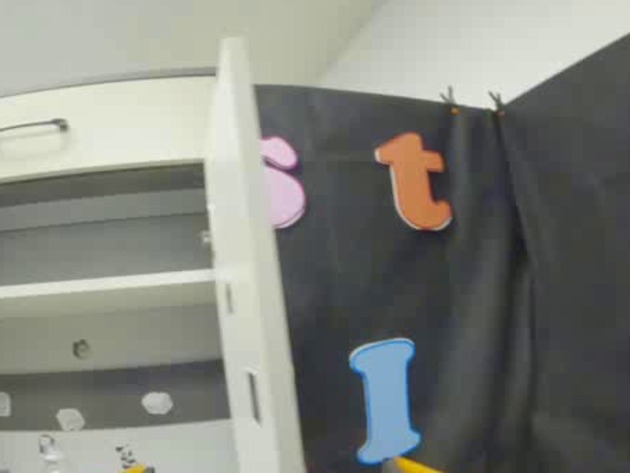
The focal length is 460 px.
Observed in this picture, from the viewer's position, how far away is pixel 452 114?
1146 mm

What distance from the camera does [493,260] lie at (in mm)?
1002

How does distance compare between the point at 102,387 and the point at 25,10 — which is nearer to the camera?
the point at 102,387

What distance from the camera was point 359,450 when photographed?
0.82m

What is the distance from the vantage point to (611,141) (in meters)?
0.84

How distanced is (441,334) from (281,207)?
18.41 inches

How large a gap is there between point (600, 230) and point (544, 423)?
537mm

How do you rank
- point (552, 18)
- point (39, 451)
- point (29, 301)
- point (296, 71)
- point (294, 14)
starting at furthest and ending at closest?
point (296, 71) → point (294, 14) → point (552, 18) → point (39, 451) → point (29, 301)

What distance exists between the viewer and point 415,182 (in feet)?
3.31

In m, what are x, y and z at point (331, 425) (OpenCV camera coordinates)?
(0.041, 0.419, 0.809)

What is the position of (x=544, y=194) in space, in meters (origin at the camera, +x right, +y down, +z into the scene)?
(0.577, -0.133, 1.016)

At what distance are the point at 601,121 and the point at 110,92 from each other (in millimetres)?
1003

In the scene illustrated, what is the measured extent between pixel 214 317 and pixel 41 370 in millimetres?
314

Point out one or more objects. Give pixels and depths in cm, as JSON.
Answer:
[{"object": "bottle", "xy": [52, 468], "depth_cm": 54.7}]

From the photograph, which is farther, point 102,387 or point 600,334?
point 600,334

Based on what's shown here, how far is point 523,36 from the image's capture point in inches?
48.38

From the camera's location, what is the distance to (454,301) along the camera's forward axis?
975mm

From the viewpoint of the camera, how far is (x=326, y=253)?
2.902ft
